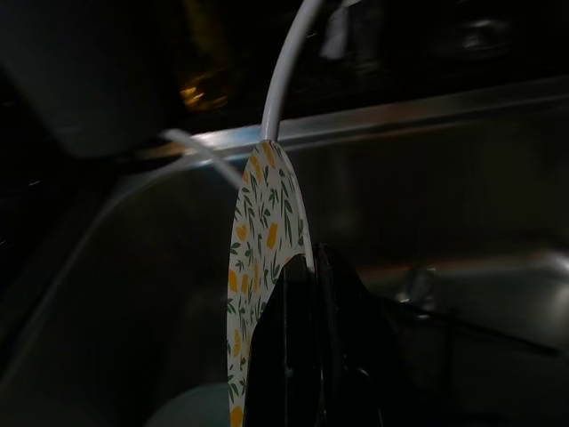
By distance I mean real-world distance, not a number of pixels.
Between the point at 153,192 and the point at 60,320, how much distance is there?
132 mm

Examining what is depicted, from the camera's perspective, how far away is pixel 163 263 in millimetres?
364

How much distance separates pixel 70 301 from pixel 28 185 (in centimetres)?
11.7

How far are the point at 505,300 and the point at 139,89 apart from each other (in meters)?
0.420

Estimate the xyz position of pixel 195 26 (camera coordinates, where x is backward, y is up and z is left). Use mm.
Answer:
(-317, 159, 77)

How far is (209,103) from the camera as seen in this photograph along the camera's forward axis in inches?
14.29

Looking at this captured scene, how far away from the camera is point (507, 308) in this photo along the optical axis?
372 millimetres

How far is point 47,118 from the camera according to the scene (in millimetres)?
303

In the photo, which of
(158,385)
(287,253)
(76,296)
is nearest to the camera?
(287,253)

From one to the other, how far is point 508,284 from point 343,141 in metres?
0.243

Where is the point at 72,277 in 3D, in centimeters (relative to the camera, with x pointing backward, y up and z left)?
(-27.3, -5.4, 16.0)

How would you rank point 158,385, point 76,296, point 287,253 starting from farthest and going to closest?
point 158,385, point 76,296, point 287,253

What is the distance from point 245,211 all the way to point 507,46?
297mm

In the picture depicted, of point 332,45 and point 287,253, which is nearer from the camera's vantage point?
point 287,253

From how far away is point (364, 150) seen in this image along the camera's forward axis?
12.91 inches

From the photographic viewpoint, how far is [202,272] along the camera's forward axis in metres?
0.401

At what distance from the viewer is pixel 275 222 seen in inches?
5.79

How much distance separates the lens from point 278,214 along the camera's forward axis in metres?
0.142

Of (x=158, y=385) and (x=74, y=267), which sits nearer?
(x=74, y=267)

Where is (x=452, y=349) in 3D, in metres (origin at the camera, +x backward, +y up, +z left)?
(-0.359, -0.144, -0.173)

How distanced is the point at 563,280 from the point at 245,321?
14.00 inches

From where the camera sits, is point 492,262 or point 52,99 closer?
point 52,99

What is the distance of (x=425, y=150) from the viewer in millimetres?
322
